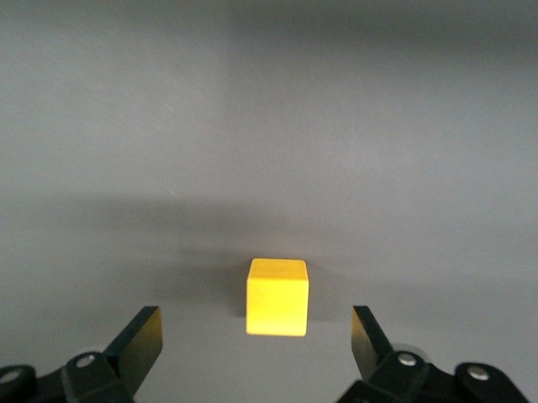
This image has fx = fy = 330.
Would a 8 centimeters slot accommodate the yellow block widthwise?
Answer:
Yes
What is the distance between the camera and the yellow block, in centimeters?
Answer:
25.5 centimeters
